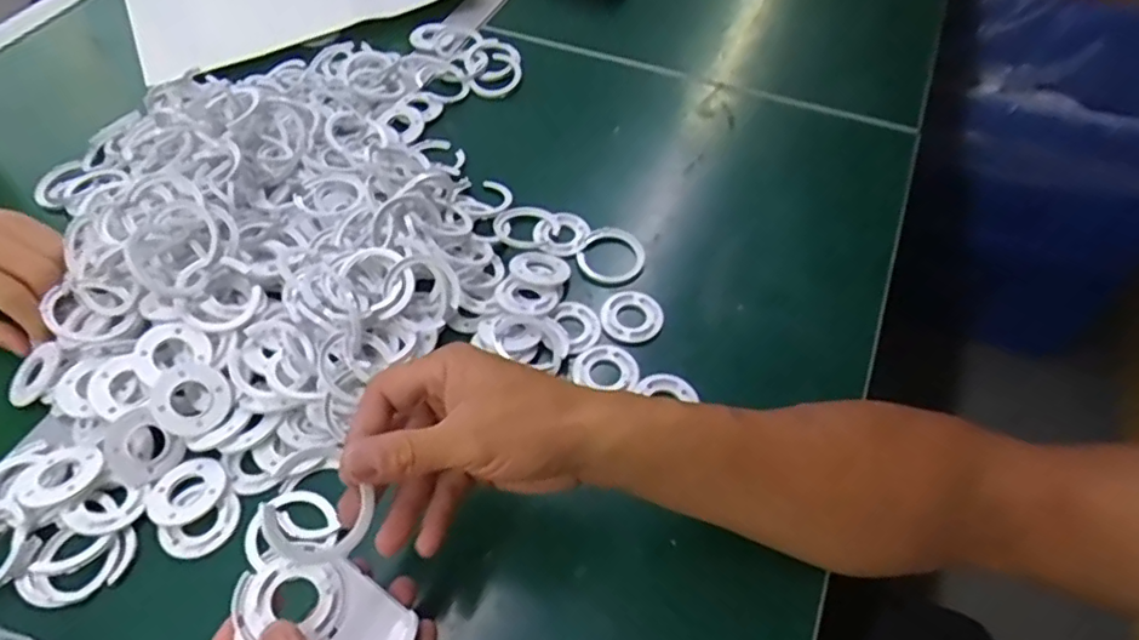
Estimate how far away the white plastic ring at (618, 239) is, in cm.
51.8
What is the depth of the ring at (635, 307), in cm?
48.8
